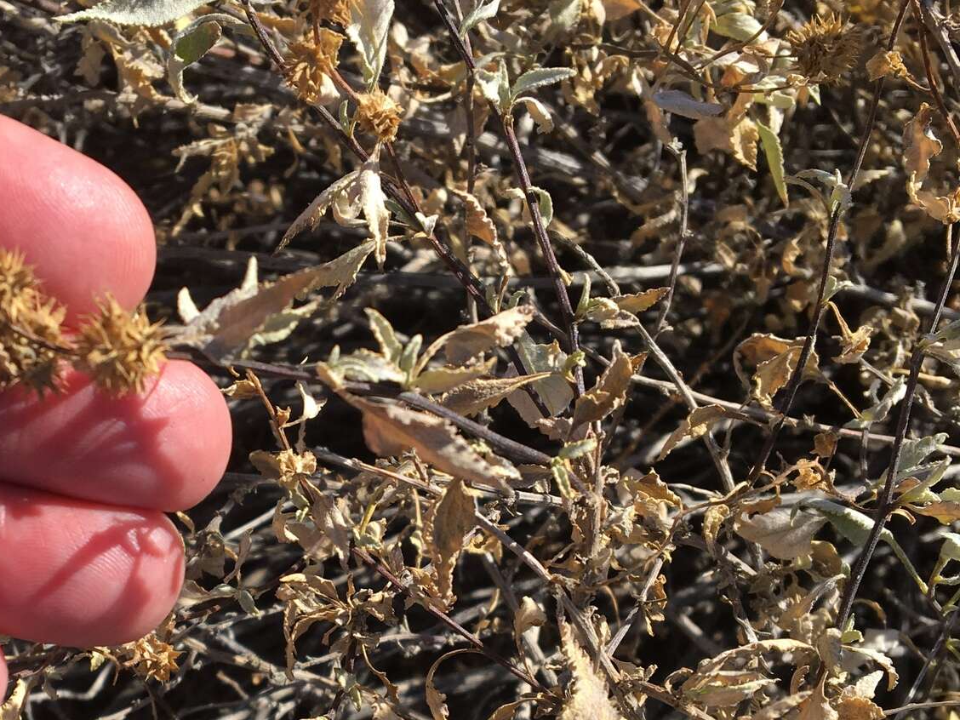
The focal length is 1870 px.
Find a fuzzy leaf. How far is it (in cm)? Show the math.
Position in the image: (268, 300)
Edges: (178, 341), (371, 250)
Span in pixels = √((371 - 178)² + (341 - 250)²) = 213 px
True span ≈ 2.1 cm
Depth = focal length · true span / span in pixels = 1870 · 2.1 / 213 = 18.4 cm
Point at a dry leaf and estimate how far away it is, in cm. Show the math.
Position in the image: (431, 444)
Edges: (341, 393), (517, 486)
Span in pixels = √((517 - 341)² + (486 - 393)²) = 199 px
True span ≈ 1.9 cm
Depth = focal length · true span / span in pixels = 1870 · 1.9 / 199 = 17.9 cm
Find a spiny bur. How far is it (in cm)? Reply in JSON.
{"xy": [2, 313], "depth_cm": 18.8}
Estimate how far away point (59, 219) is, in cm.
23.3
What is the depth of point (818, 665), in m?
0.218
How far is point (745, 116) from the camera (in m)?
0.235
